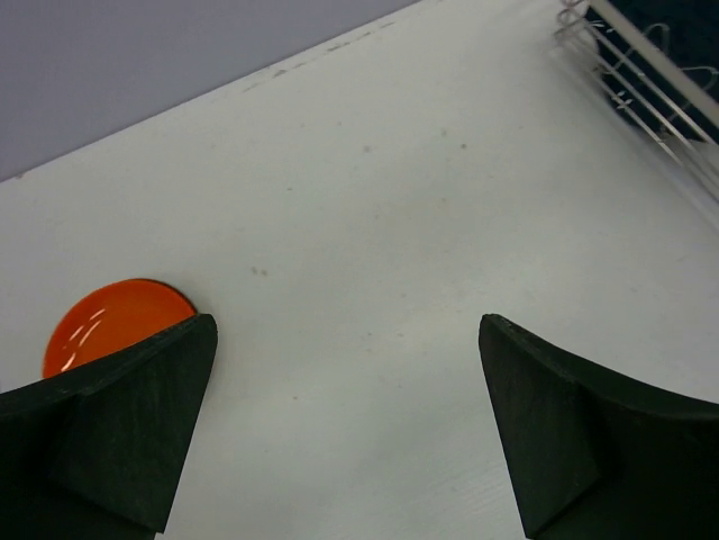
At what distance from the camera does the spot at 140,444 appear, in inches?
4.0 inches.
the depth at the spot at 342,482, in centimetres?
40.2 centimetres.
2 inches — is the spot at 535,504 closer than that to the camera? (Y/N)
N.
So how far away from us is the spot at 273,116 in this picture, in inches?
20.1 inches.
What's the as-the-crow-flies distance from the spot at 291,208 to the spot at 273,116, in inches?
4.7 inches.
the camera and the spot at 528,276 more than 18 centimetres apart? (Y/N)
Y.
